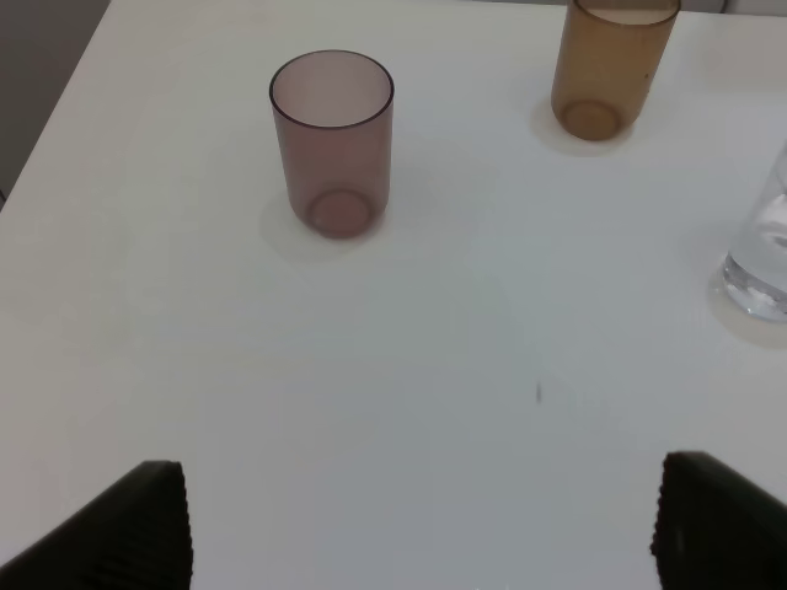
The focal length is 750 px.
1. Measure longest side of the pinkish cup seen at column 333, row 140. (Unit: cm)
10.4 cm.
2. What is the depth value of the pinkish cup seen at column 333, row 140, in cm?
37.7 cm.
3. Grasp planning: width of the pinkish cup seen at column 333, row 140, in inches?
2.4 in.
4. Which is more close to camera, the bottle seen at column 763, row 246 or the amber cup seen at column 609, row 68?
The bottle.
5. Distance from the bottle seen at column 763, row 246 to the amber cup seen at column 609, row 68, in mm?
143 mm.
